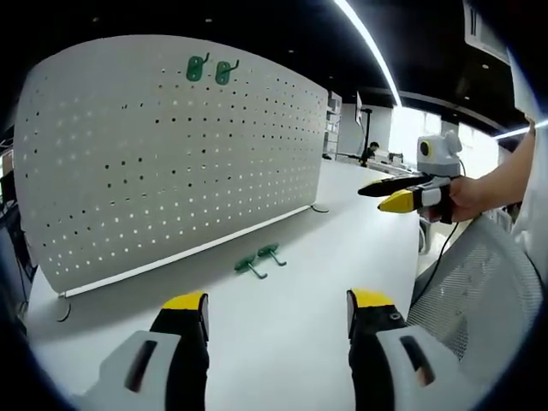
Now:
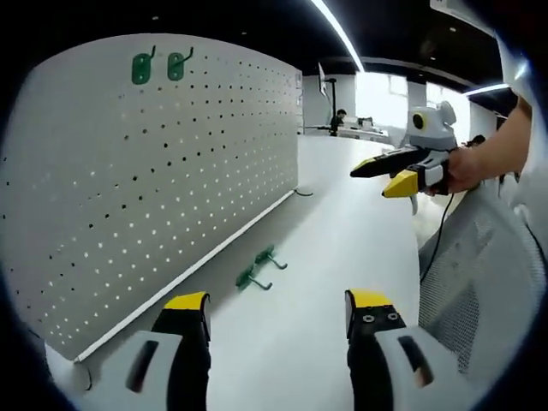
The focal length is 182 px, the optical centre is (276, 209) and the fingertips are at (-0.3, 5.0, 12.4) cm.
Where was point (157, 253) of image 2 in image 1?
[159, 228]
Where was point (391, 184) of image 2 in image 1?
[387, 199]
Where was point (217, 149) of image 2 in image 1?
[246, 150]
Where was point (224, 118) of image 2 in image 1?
[257, 125]
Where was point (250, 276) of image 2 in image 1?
[250, 264]
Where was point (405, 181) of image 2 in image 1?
[400, 198]
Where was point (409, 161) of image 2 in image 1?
[411, 183]
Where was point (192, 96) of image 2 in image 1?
[233, 100]
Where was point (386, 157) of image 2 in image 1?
[393, 180]
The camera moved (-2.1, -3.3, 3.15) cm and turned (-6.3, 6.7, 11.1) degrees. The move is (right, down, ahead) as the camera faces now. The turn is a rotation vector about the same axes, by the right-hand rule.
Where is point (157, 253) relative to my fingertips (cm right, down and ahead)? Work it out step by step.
Match in image 1: (159, 228)
Lens distortion: too large to triangulate
Estimated depth ≈ 21.2 cm
Right of the camera ≈ -16.9 cm
Down from the camera ≈ 6.4 cm
Offset = (right, down, depth) - fingertips = (-16.9, 6.4, 21.2) - (-0.3, 5.0, 12.4) = (-16.6, 1.4, 8.8) cm
Is that point where the fingertips would close? no
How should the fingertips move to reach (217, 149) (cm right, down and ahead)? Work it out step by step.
Match in image 1: (246, 150)
Lens distortion: too large to triangulate
Estimated depth ≈ 26.8 cm
Right of the camera ≈ -9.4 cm
Down from the camera ≈ -9.5 cm
Offset = (right, down, depth) - fingertips = (-9.4, -9.5, 26.8) - (-0.3, 5.0, 12.4) = (-9.1, -14.5, 14.4) cm
Is that point where the fingertips would close? no
